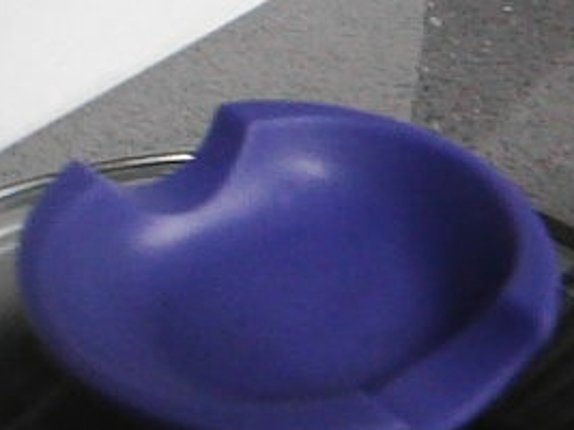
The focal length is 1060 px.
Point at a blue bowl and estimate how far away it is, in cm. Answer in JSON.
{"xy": [308, 302], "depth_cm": 13.2}
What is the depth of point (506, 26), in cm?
62.6
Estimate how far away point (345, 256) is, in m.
0.137
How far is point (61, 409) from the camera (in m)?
0.179
